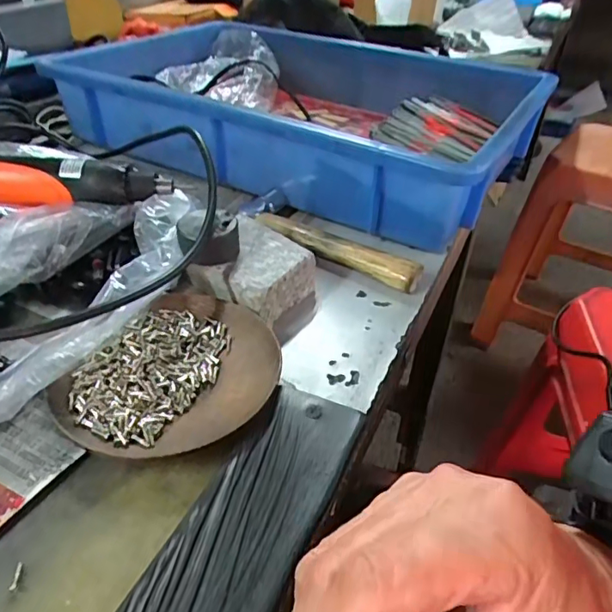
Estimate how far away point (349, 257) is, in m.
0.376
